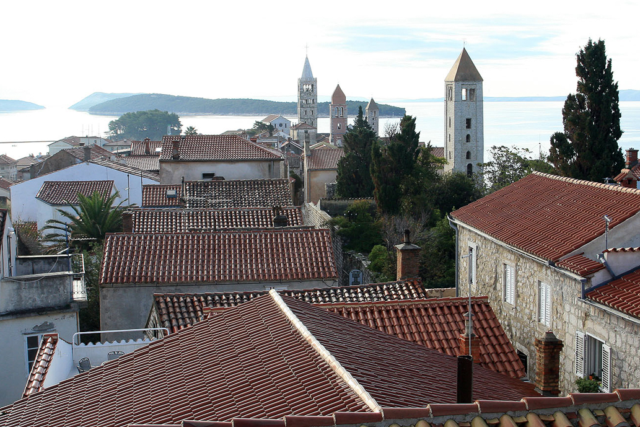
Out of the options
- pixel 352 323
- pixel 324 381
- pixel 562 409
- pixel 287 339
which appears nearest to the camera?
pixel 562 409

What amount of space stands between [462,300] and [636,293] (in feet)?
10.9

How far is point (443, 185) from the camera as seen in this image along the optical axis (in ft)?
139

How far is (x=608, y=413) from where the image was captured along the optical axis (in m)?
4.91

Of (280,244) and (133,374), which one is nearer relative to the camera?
(133,374)

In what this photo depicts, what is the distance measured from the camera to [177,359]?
9540 mm

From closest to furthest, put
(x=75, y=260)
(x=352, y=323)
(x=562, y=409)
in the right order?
1. (x=562, y=409)
2. (x=352, y=323)
3. (x=75, y=260)

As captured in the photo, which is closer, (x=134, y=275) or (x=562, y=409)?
(x=562, y=409)

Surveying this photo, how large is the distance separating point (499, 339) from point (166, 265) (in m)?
9.63

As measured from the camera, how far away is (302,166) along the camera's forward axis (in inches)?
2806

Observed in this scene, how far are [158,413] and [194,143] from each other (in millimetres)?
39181

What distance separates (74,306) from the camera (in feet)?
56.0

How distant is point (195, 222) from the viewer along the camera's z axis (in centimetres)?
2556

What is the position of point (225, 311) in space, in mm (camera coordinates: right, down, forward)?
(-1538, 1600, 11861)

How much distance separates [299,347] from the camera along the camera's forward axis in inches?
332

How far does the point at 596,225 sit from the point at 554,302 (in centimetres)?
165

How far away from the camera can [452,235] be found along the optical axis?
3048 centimetres

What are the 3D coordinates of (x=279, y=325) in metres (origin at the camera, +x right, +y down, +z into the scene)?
(-0.54, 1.50, 9.75)

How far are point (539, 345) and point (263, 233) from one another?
1096 centimetres

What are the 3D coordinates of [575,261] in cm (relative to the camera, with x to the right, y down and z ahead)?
(444, 83, 1249)

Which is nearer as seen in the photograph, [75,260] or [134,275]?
[134,275]

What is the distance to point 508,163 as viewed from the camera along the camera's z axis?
48439 millimetres

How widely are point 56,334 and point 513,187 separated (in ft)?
40.3
